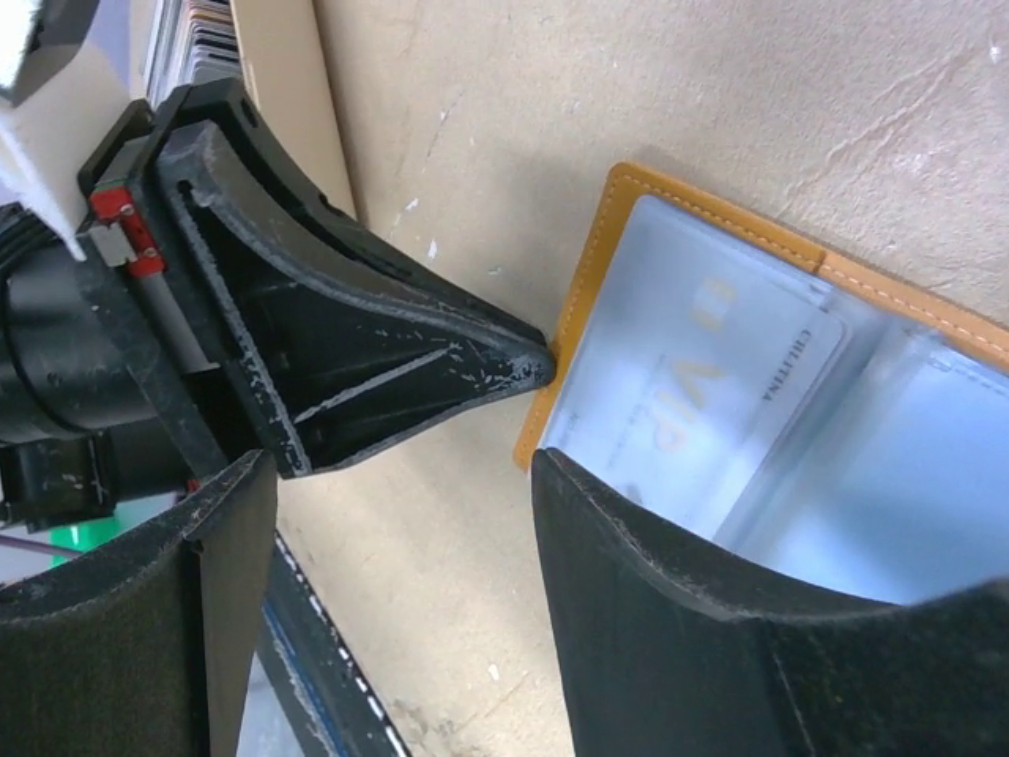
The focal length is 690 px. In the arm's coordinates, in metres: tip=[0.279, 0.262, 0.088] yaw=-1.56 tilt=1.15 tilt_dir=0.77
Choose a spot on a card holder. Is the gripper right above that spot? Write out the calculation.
Card holder: pixel (826, 418)
Going straight down, the gripper lands at: (613, 422)
Error right in the picture ~ 0.055 m
Error up in the picture ~ 0.011 m
Picture right, in the arm's axes = (cos(yaw), sin(yaw)) = (cos(-1.56), sin(-1.56)) = (0.011, -1.000)
Picture up, in the arm's axes = (-sin(yaw), cos(yaw)) = (1.000, 0.011)
Move = error right * picture right + error up * picture up = 0.055 * (0.011, -1.000) + 0.011 * (1.000, 0.011) = (0.012, -0.055) m
Goal = tip + move = (0.279, 0.262) + (0.012, -0.055) = (0.291, 0.207) m
Length of the move = sqrt(0.012**2 + (-0.055)**2) = 0.056 m
Lined up (within 0.02 m)? 0.056 >= 0.02, so no
